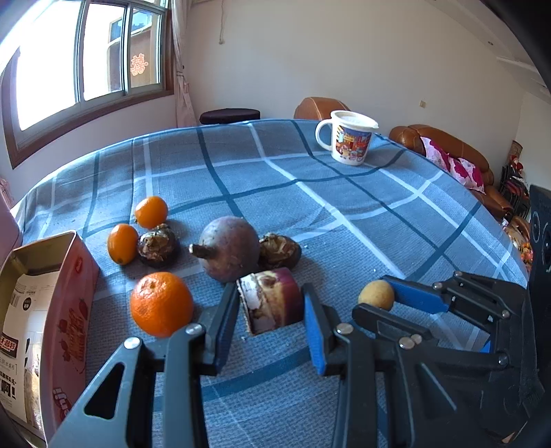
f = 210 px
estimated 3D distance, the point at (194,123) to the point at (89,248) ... 7.7 ft.
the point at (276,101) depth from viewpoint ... 6.7 ft.
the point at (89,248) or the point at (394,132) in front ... The point at (89,248).
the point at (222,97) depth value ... 6.5 ft.
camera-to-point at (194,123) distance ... 6.7 ft.
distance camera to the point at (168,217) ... 0.8 ft.
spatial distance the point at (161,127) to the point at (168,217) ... 6.6 ft.
